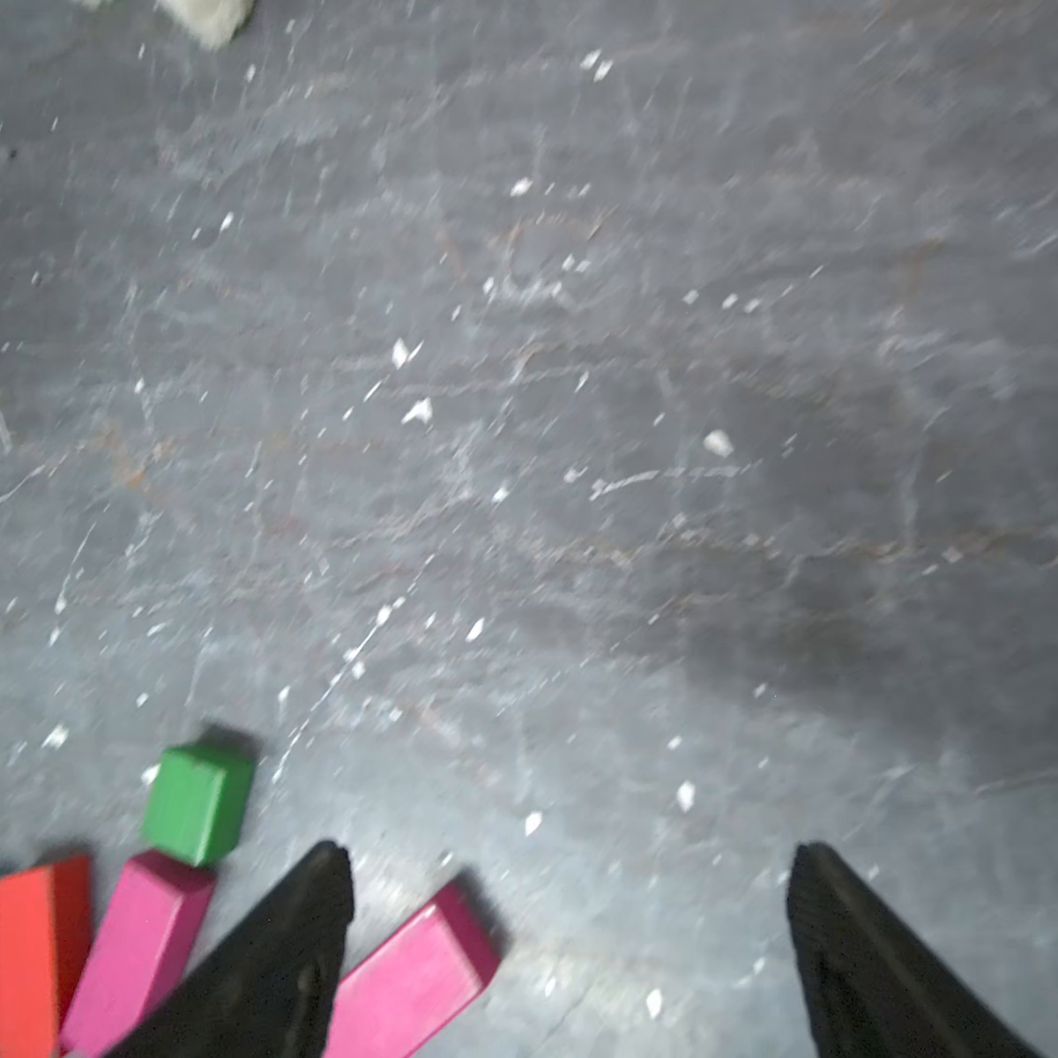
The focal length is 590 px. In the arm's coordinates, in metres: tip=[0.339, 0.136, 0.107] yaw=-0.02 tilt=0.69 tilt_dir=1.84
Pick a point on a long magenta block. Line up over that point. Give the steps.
Long magenta block: pixel (408, 977)
Going straight down, the gripper lands at: (649, 767)
Offset right in the image ≈ -0.074 m
Offset up in the image ≈ -0.059 m
Image right, in the arm's axes = (cos(yaw), sin(yaw)) = (cos(-0.02), sin(-0.02)) = (1.000, -0.020)
Image up, in the arm's axes = (-sin(yaw), cos(yaw)) = (0.020, 1.000)
Move = offset right × image right + offset up × image up = -0.074 × (1.000, -0.020) + (-0.059) × (0.020, 1.000) = (-0.075, -0.058) m
New position = tip + move = (0.339, 0.136) + (-0.075, -0.058) = (0.264, 0.078) m
Length of the move = √((-0.075)² + (-0.058)²) = 0.095 m
Already lined up (within 0.02 m)? 0.095 ≥ 0.02, so no
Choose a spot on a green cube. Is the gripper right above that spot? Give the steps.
Green cube: pixel (193, 805)
Going straight down, the gripper lands at: (649, 767)
Offset right in the image ≈ -0.158 m
Offset up in the image ≈ -0.017 m
Image right, in the arm's axes = (cos(yaw), sin(yaw)) = (cos(-0.02), sin(-0.02)) = (1.000, -0.020)
Image up, in the arm's axes = (-sin(yaw), cos(yaw)) = (0.020, 1.000)
Move = offset right × image right + offset up × image up = -0.158 × (1.000, -0.020) + (-0.017) × (0.020, 1.000) = (-0.158, -0.014) m
New position = tip + move = (0.339, 0.136) + (-0.158, -0.014) = (0.181, 0.122) m
Length of the move = √((-0.158)² + (-0.014)²) = 0.159 m
Lined up (within 0.02 m)? 0.159 ≥ 0.02, so no
